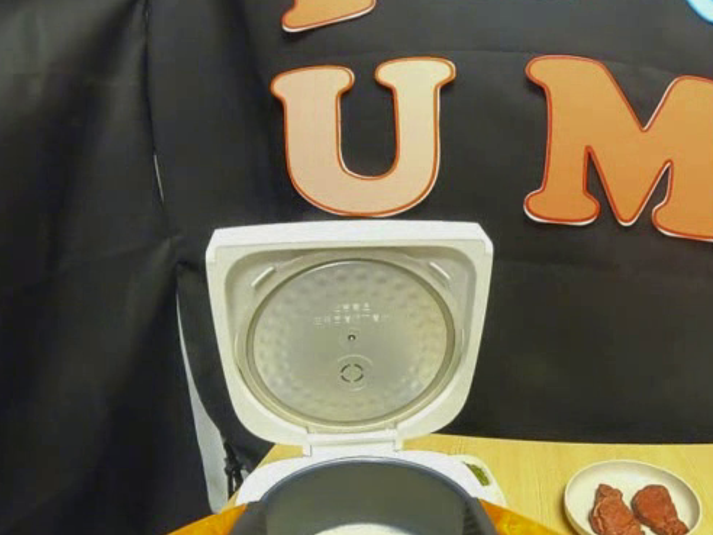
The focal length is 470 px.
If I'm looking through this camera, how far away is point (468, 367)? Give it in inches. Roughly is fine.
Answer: It's 16 in away.
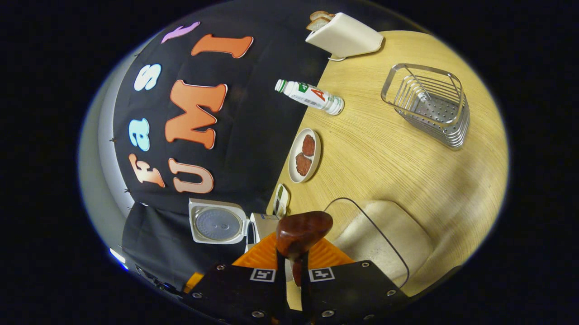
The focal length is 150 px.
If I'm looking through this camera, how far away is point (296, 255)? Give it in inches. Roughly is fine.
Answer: It's 3 in away.
